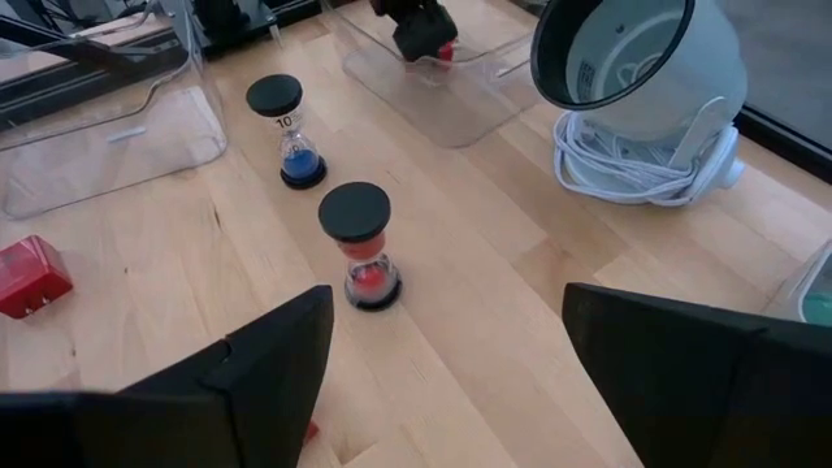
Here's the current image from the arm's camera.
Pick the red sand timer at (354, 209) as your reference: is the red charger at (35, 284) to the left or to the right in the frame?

left

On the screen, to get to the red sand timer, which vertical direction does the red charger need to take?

up

